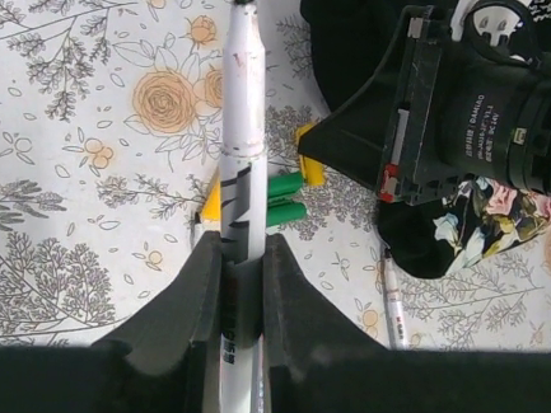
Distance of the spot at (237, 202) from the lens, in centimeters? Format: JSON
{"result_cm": 11.1}
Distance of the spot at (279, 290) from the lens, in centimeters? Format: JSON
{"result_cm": 10.1}
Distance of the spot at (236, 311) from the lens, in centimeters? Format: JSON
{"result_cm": 11.9}
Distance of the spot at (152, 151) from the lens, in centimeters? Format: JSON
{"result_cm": 31.8}
